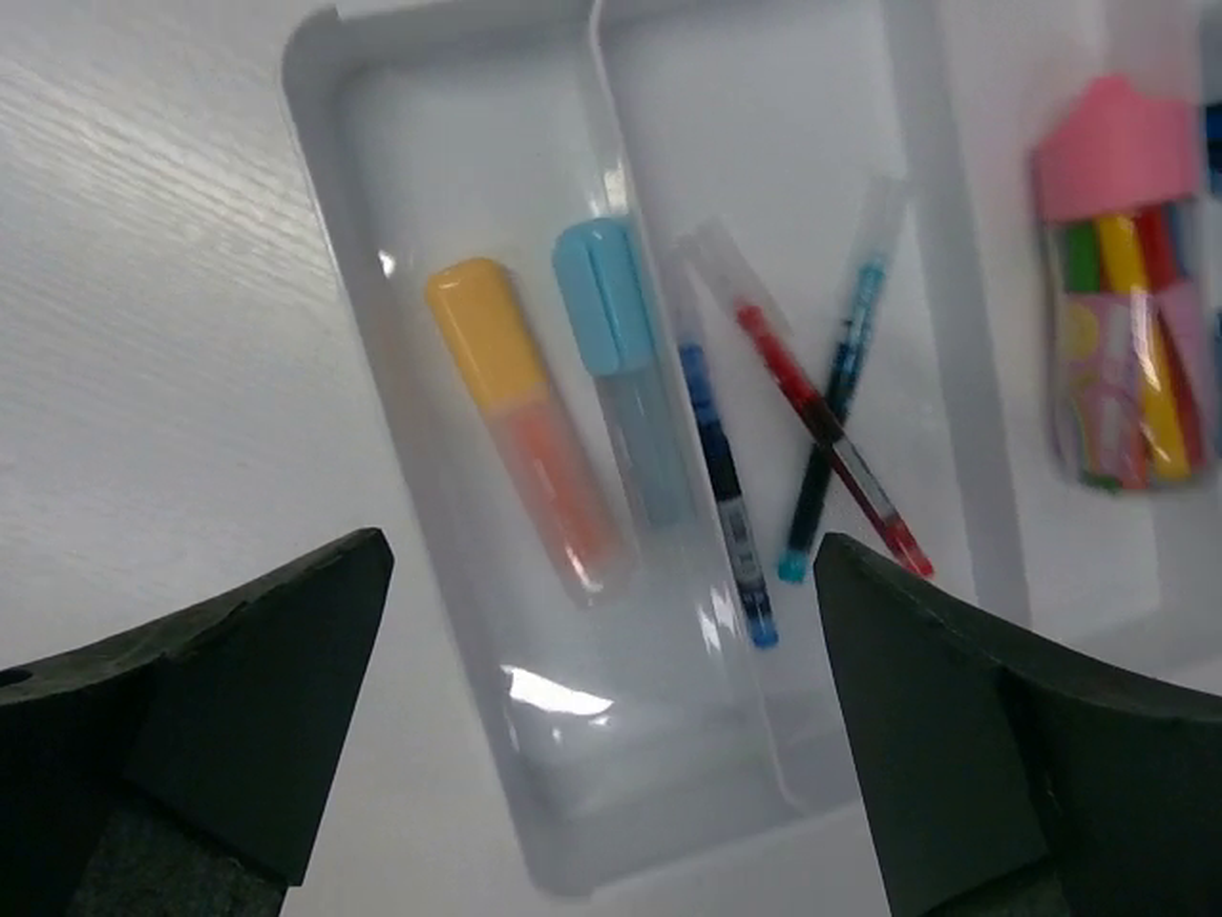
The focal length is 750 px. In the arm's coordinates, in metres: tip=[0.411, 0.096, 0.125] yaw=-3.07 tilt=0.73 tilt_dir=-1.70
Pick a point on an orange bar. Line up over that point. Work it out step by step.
Orange bar: pixel (526, 421)
Where the gripper would land: (559, 464)
Offset right in the image ≈ -0.010 m
Offset up in the image ≈ 0.015 m
Image right, in the arm's axes = (cos(yaw), sin(yaw)) = (cos(-3.07), sin(-3.07)) = (-0.997, -0.072)
Image up, in the arm's axes = (-sin(yaw), cos(yaw)) = (0.072, -0.997)
Move = offset right * image right + offset up * image up = -0.010 * (-0.997, -0.072) + 0.015 * (0.072, -0.997) = (0.011, -0.014) m
Target = tip + move = (0.411, 0.096) + (0.011, -0.014) = (0.422, 0.082) m
Length of the move = sqrt(0.011^2 + (-0.014)^2) = 0.018 m
Already lined up (within 0.02 m)? 0.018 < 0.02, so yes
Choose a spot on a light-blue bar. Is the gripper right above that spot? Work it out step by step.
Light-blue bar: pixel (619, 373)
Where the gripper would land: (559, 464)
Offset right in the image ≈ 0.019 m
Offset up in the image ≈ 0.030 m
Image right, in the arm's axes = (cos(yaw), sin(yaw)) = (cos(-3.07), sin(-3.07)) = (-0.997, -0.072)
Image up, in the arm's axes = (-sin(yaw), cos(yaw)) = (0.072, -0.997)
Move = offset right * image right + offset up * image up = 0.019 * (-0.997, -0.072) + 0.030 * (0.072, -0.997) = (-0.017, -0.031) m
Target = tip + move = (0.411, 0.096) + (-0.017, -0.031) = (0.394, 0.065) m
Length of the move = sqrt((-0.017)^2 + (-0.031)^2) = 0.035 m
Lined up (within 0.02 m)? 0.035 >= 0.02, so no
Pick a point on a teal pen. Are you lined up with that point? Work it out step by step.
Teal pen: pixel (842, 381)
Where the gripper would land: (559, 464)
Offset right in the image ≈ 0.097 m
Offset up in the image ≈ 0.026 m
Image right, in the arm's axes = (cos(yaw), sin(yaw)) = (cos(-3.07), sin(-3.07)) = (-0.997, -0.072)
Image up, in the arm's axes = (-sin(yaw), cos(yaw)) = (0.072, -0.997)
Move = offset right * image right + offset up * image up = 0.097 * (-0.997, -0.072) + 0.026 * (0.072, -0.997) = (-0.095, -0.033) m
Target = tip + move = (0.411, 0.096) + (-0.095, -0.033) = (0.316, 0.063) m
Length of the move = sqrt((-0.095)^2 + (-0.033)^2) = 0.101 m
Lined up (within 0.02 m)? 0.101 >= 0.02, so no
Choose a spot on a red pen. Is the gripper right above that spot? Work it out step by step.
Red pen: pixel (827, 436)
Where the gripper would land: (559, 464)
Offset right in the image ≈ 0.090 m
Offset up in the image ≈ 0.008 m
Image right, in the arm's axes = (cos(yaw), sin(yaw)) = (cos(-3.07), sin(-3.07)) = (-0.997, -0.072)
Image up, in the arm's axes = (-sin(yaw), cos(yaw)) = (0.072, -0.997)
Move = offset right * image right + offset up * image up = 0.090 * (-0.997, -0.072) + 0.008 * (0.072, -0.997) = (-0.089, -0.014) m
Target = tip + move = (0.411, 0.096) + (-0.089, -0.014) = (0.322, 0.082) m
Length of the move = sqrt((-0.089)^2 + (-0.014)^2) = 0.090 m
Lined up (within 0.02 m)? 0.090 >= 0.02, so no
